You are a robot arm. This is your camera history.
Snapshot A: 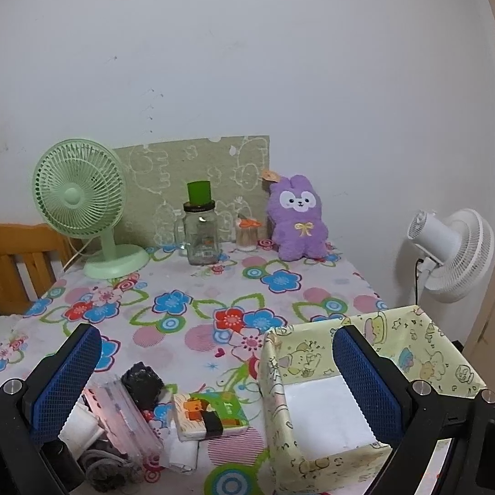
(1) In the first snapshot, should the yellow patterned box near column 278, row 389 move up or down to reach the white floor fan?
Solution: up
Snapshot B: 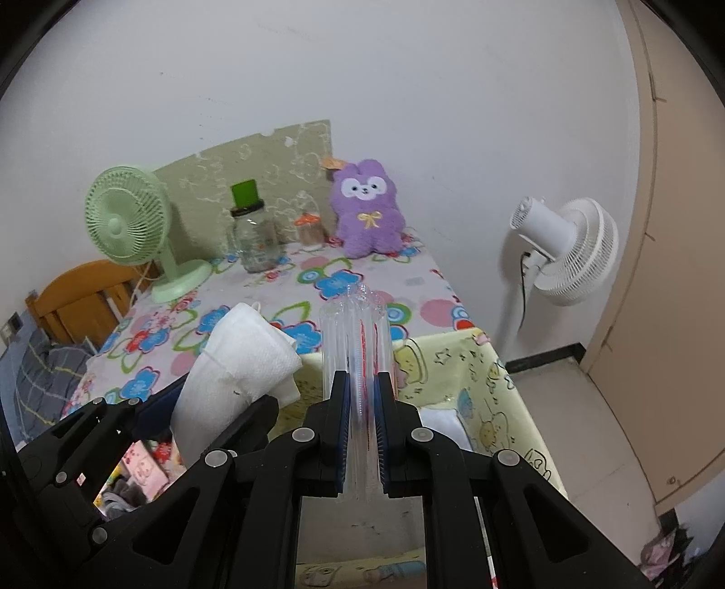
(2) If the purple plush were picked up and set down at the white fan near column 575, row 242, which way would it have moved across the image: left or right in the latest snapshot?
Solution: right
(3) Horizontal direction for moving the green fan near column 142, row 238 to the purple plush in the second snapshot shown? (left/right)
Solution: right
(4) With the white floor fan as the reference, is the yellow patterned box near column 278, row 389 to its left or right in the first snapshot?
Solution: left
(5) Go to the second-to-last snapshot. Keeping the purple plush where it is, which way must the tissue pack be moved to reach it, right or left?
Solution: right
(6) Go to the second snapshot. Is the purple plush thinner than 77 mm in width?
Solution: no
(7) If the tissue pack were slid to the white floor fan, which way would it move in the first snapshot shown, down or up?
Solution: up
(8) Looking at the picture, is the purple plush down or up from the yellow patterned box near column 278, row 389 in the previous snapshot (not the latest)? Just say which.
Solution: up
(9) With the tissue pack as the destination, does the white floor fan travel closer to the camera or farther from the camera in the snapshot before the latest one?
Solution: closer
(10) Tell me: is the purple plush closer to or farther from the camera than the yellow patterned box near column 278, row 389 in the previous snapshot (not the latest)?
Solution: farther
